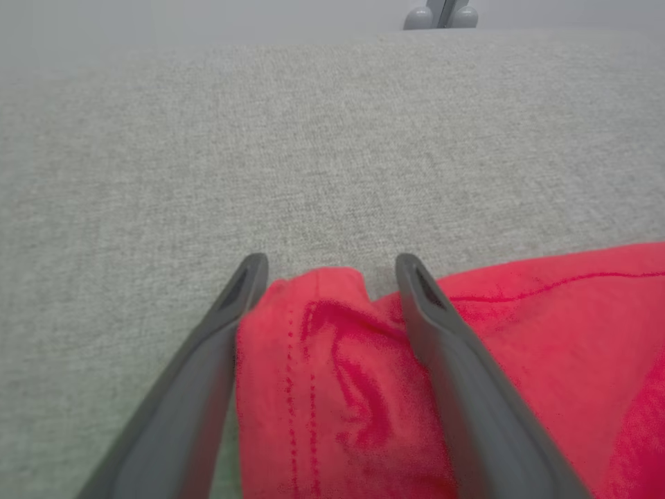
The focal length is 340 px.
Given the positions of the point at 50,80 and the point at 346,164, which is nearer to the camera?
the point at 346,164

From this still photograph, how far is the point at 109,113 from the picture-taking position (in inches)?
6.01

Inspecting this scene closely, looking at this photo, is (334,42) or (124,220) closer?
(124,220)

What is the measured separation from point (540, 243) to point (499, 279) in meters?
0.027

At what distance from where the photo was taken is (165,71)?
17.3 cm

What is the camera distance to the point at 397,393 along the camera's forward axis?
8.5 centimetres

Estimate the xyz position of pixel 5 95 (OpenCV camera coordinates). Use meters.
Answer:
(-0.163, -0.076, 0.163)

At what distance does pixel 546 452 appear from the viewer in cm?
5.3

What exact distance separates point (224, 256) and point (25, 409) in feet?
0.216

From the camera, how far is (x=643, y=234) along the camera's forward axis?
0.120 metres

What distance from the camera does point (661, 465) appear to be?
0.081 m

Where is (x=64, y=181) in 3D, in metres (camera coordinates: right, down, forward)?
(-0.103, -0.026, 0.130)

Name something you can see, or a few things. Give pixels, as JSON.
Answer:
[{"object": "red hem", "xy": [309, 346]}]

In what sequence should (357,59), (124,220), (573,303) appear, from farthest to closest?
(357,59)
(124,220)
(573,303)

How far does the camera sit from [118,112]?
15.3cm

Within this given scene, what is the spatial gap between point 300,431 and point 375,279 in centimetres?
4.9

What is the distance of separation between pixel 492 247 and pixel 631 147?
0.323ft

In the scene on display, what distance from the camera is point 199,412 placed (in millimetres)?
64
